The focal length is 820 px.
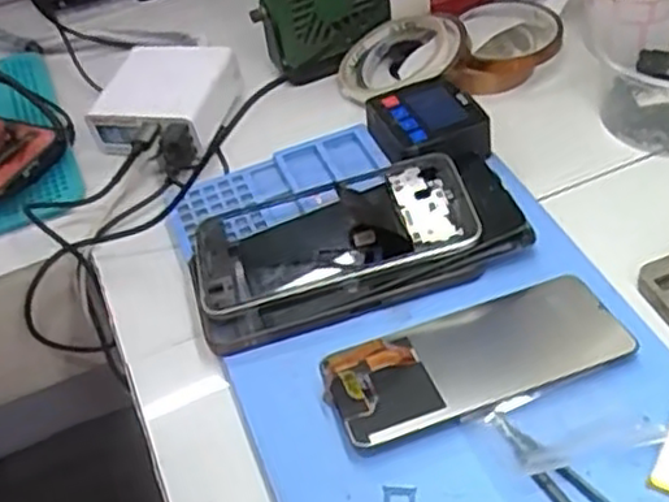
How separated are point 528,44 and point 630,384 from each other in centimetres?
32.3

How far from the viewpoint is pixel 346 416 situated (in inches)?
16.47

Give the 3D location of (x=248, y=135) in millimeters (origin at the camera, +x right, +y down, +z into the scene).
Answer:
(-65, -89, 632)

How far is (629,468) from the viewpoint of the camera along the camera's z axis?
1.274 feet

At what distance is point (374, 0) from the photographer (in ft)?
2.116

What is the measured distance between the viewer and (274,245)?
20.12 inches

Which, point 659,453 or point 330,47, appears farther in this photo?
point 330,47

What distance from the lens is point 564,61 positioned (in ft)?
2.066

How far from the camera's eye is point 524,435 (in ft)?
1.319

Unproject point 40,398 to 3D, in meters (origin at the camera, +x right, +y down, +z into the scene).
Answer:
(-0.456, 0.228, 1.316)

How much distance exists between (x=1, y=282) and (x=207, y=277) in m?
0.161

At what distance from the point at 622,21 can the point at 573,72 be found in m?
0.051

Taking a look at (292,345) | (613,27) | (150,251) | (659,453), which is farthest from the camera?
(613,27)

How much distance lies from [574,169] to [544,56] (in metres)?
0.107

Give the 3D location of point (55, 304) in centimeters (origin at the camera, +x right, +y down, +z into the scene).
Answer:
(-19.0, 3.6, 57.3)

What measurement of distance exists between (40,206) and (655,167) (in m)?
0.418

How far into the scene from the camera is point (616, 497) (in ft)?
1.263

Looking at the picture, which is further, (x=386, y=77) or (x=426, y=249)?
(x=386, y=77)

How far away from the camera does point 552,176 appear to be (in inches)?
21.86

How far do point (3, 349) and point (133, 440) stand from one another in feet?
2.759

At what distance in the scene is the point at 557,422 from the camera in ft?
1.331

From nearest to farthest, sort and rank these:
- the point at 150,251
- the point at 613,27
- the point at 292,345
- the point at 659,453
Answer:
the point at 659,453 < the point at 292,345 < the point at 150,251 < the point at 613,27
